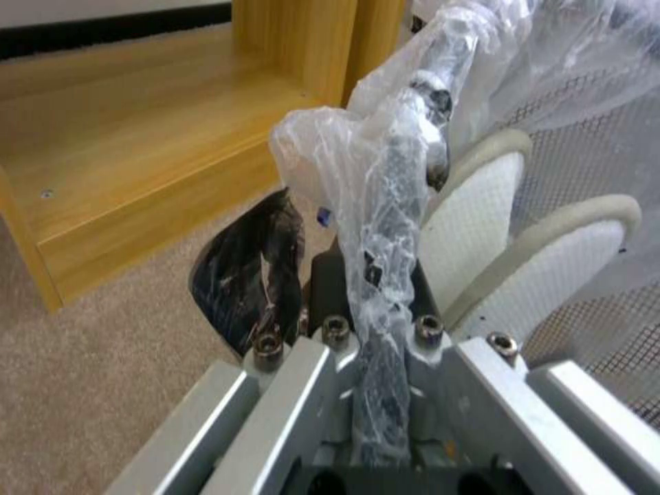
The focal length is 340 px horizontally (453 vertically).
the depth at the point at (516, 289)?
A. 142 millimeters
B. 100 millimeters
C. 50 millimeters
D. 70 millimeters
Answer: A. 142 millimeters
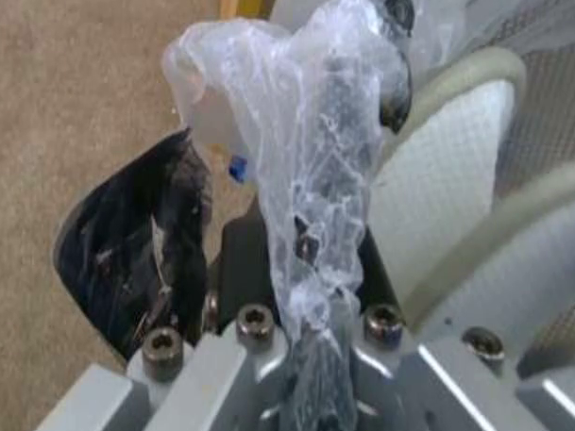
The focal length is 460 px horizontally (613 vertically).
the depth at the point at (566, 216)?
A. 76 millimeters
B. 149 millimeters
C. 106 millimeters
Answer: B. 149 millimeters
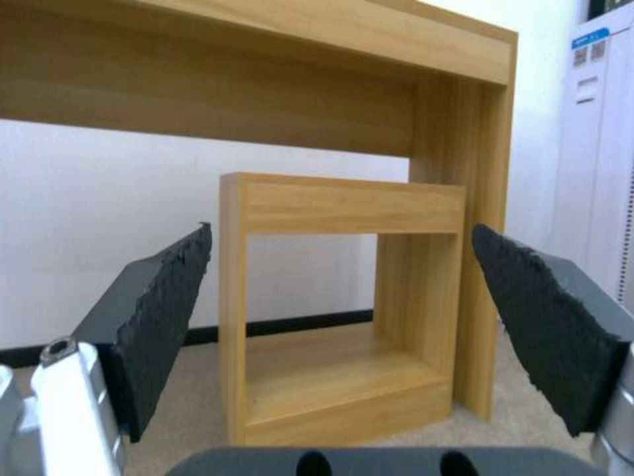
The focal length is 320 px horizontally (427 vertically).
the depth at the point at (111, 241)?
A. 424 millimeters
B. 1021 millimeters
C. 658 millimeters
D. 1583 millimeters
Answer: B. 1021 millimeters
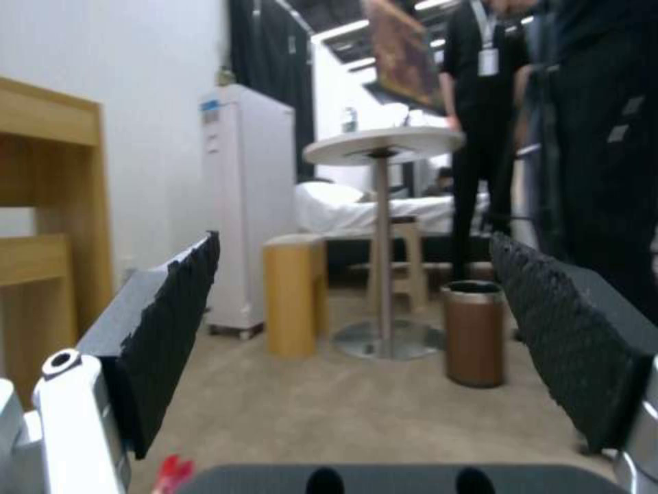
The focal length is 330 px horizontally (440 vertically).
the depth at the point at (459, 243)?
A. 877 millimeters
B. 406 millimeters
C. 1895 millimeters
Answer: C. 1895 millimeters
